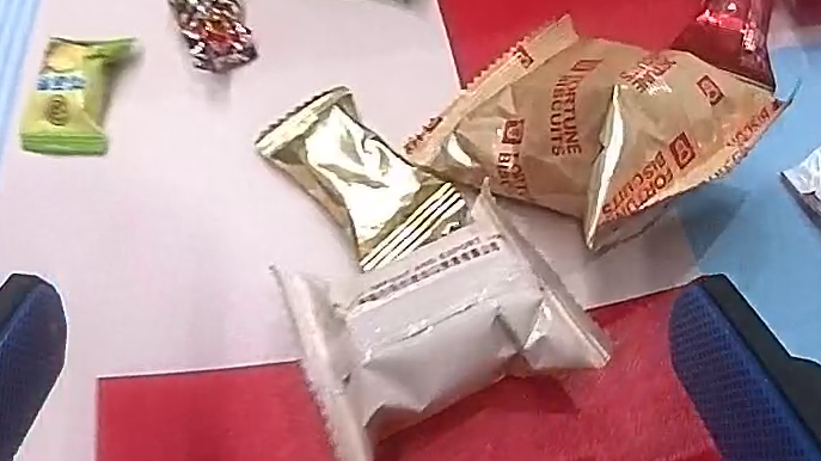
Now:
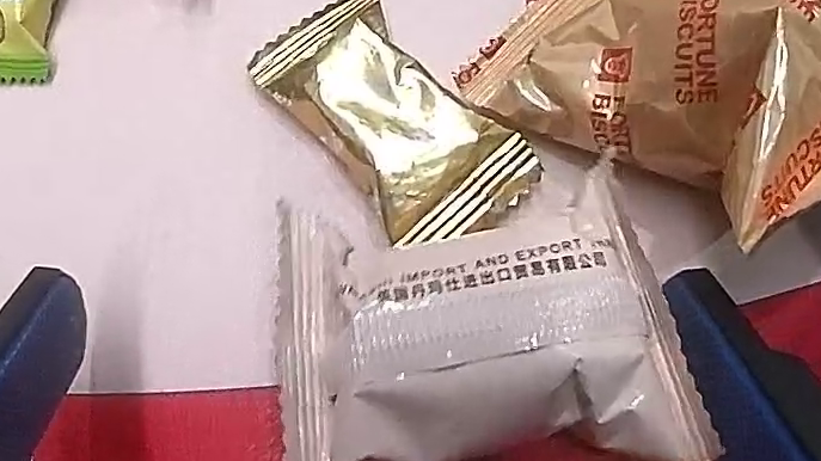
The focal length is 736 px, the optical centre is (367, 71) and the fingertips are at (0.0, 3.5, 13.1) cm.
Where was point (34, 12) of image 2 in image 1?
[91, 101]
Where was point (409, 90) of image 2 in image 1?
[371, 155]
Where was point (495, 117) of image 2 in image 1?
[432, 172]
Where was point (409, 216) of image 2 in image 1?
[371, 241]
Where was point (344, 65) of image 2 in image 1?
[326, 138]
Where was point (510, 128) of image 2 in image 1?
[443, 179]
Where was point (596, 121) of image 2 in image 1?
[502, 172]
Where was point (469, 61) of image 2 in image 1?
[415, 134]
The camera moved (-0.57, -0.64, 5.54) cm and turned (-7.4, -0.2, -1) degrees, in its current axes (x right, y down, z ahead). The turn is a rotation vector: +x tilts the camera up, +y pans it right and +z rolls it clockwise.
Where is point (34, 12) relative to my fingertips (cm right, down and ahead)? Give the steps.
In image 1: (91, 101)
Lens distortion: too large to triangulate
Depth by eye ≈ 15.9 cm
Right of the camera ≈ -7.8 cm
Down from the camera ≈ -1.4 cm
From the fingertips = (right, down, depth) - fingertips = (-7.8, -1.4, 15.9) - (0.0, 3.5, 13.1) = (-7.8, -4.9, 2.8) cm
Would closing now pinch that exact spot? no
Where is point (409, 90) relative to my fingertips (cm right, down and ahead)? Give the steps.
In image 1: (371, 155)
Lens distortion: small
Corrected for the turn = (371, 155) rotated by (7.4, 0.2, 1) degrees = (373, 60)
Shift in x = 373 - 409 = -36 px
Pixels from centre = 373 - 367 = 6 px
Depth = (focal length × move right - pixels from centre × move ahead) / shift = (736 × (-0.57) - 6 × 5.54) / (-36) = (-419.52 - 33.24) / (-36) = -452.76 / (-36) = 12.6 cm
Right of the camera = (x - centre x) × depth / focal length = (409 - 367) × 12.6 / 736 = 0.7 cm
Down from the camera = (y - centre y) × depth / focal length = (90 - 71) × 12.6 / 736 = 0.3 cm
From the fingertips = (right, down, depth) - fingertips = (0.7, 0.3, 12.6) - (0.0, 3.5, 13.1) = (0.7, -3.2, -0.5) cm
Would closing now pinch that exact spot? no
